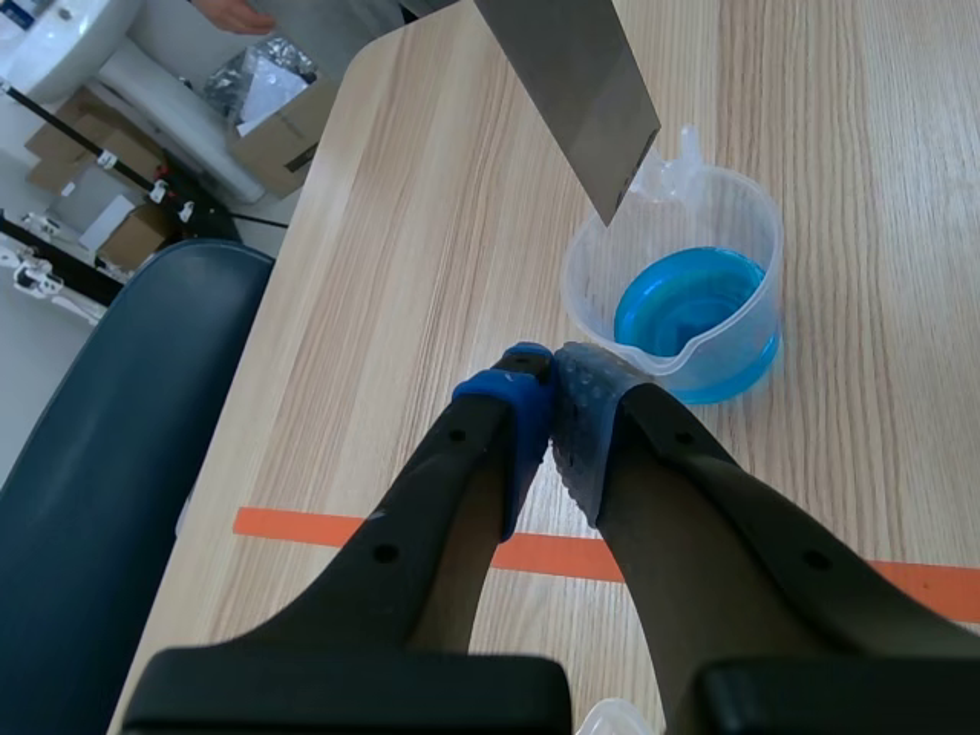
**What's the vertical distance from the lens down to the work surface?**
The camera is at 29.5 cm.

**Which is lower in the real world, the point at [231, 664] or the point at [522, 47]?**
It's the point at [522, 47].

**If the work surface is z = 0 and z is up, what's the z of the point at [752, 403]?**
It's 0.0 cm up.

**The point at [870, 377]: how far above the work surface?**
It's 0.0 cm up.

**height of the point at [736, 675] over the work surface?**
Its height is 24.3 cm.

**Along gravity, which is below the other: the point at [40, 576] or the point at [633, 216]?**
The point at [40, 576] is lower.

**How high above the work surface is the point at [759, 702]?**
Its height is 24.3 cm.

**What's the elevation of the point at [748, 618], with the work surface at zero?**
Its height is 21.5 cm.

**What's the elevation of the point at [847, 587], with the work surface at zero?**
It's 21.9 cm up.

